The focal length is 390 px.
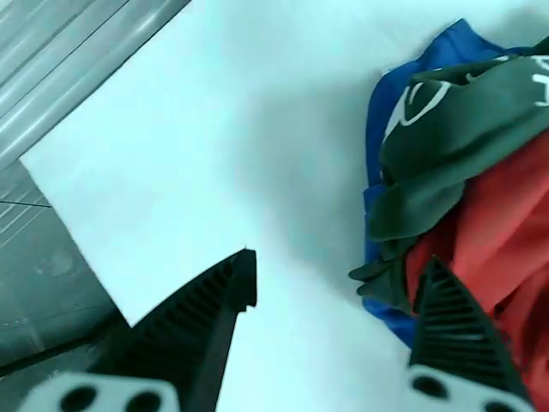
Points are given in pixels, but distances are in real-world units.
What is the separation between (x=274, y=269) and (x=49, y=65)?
0.23m

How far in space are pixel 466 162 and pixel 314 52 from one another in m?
0.17

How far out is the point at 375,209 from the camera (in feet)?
0.59

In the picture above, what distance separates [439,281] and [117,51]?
0.30 meters

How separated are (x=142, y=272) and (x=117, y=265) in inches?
0.86

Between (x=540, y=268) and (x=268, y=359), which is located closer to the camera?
(x=540, y=268)

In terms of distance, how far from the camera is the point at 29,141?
0.32m

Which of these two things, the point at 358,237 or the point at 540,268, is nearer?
the point at 540,268

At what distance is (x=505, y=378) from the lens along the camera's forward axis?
7.7 centimetres

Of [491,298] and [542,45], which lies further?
[542,45]

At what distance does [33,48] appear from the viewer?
0.929 feet

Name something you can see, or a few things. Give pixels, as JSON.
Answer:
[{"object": "blue shirt", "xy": [382, 121]}]

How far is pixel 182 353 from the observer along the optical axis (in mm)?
88

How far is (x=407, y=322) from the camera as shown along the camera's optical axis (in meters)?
0.26

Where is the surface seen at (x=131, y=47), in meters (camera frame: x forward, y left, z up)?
(0.315, 0.116, 0.129)

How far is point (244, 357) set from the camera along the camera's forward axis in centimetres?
28.7

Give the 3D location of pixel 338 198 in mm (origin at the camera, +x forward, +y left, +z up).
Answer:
(280, -46, 6)

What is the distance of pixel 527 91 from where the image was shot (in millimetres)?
168
